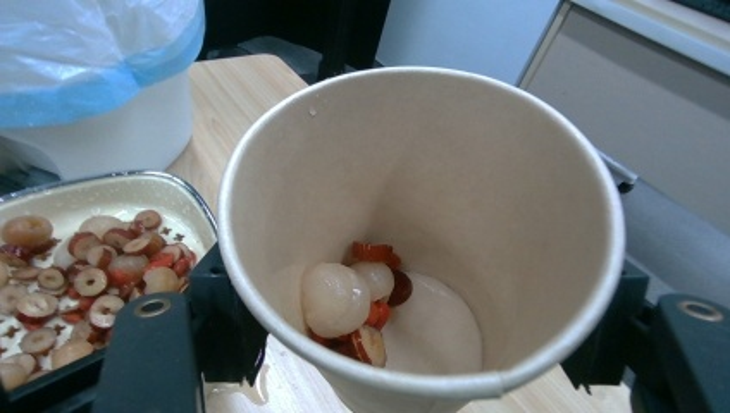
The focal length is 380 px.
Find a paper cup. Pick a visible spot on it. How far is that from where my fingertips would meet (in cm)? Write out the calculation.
Where the fingertips would meet: pixel (393, 228), depth ≈ 11.2 cm
Paper cup: pixel (420, 233), depth ≈ 15.2 cm
Ahead = object depth − fingertip depth = 15.2 − 11.2 = 4.0 cm
Right of the fingertips ≈ 1.4 cm
Down from the fingertips ≈ 0.4 cm
Straight-line distance = √(ahead² + right² + down²) = √(4.0² + 1.4² + 0.4²) = 4.3 cm
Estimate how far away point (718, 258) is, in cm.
150.4
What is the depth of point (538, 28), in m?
1.28
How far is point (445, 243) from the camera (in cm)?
14.8
